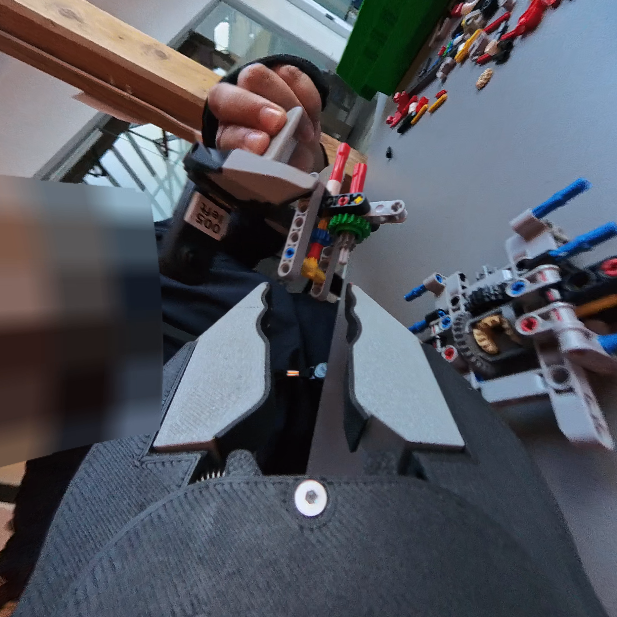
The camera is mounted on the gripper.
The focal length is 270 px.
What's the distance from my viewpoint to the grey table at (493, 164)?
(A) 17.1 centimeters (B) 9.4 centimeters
(A)
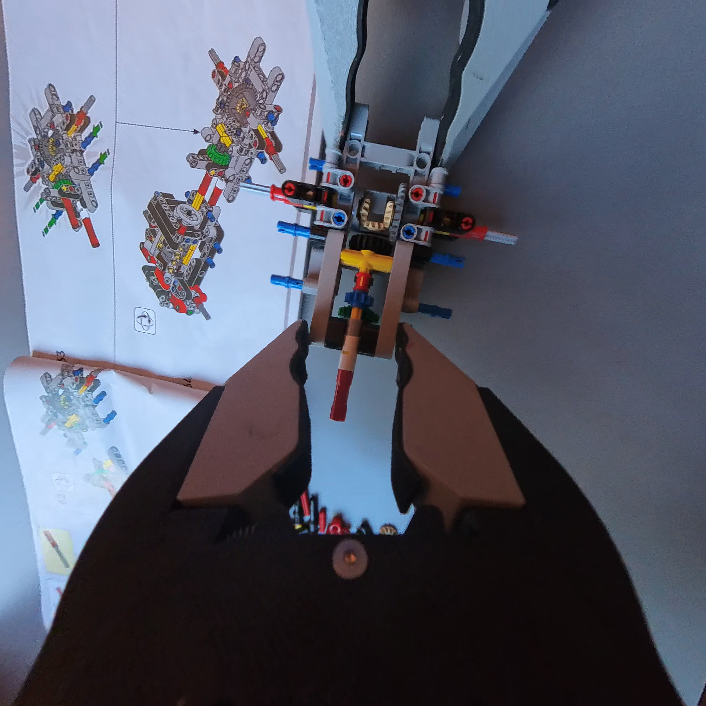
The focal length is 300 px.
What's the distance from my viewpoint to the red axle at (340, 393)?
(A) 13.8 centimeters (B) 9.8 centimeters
(A)
